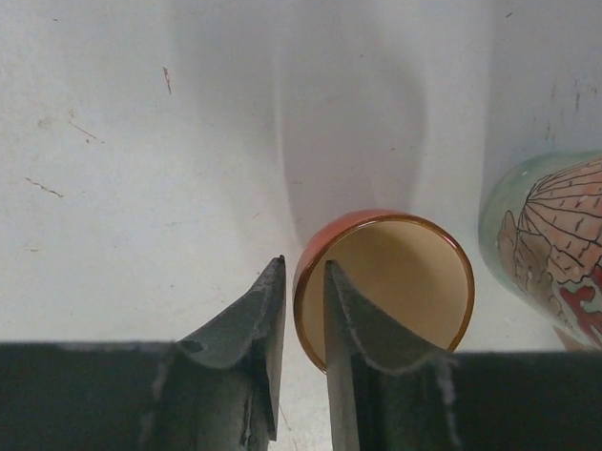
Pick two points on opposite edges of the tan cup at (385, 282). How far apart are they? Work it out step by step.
Real size ≈ 6.4 cm
Edge pixels: (293, 298), (471, 269)
Size in the image = sqrt((471 - 293)^2 + (298 - 269)^2) = 180 px
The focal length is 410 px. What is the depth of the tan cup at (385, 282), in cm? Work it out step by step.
Depth = focal length * real size / size in the image = 410 * 6.4 / 180 = 14.6 cm
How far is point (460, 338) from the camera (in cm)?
14.9
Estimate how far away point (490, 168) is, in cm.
19.8
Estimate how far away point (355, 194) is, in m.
0.190
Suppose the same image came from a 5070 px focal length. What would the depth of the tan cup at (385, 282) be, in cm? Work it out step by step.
Depth = focal length * real size / size in the image = 5070 * 6.4 / 180 = 180.3 cm
